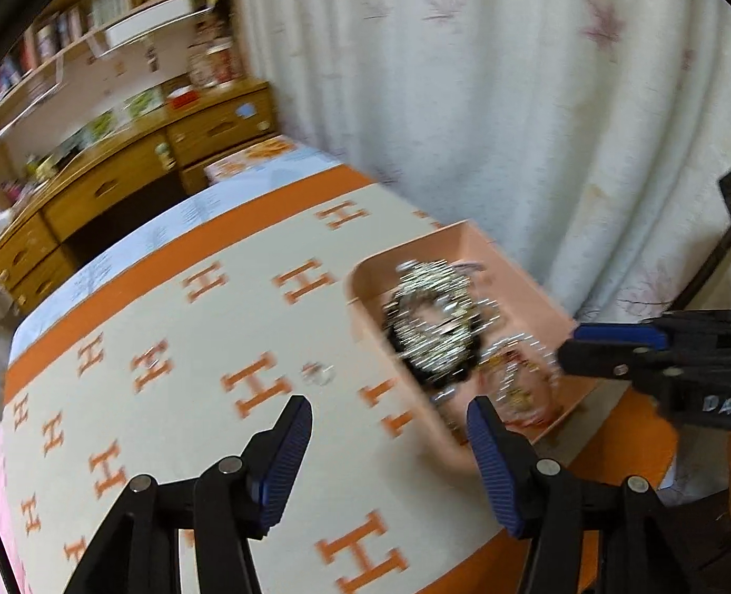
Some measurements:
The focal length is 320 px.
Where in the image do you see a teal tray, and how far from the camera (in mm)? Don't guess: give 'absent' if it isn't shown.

absent

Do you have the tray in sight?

Yes

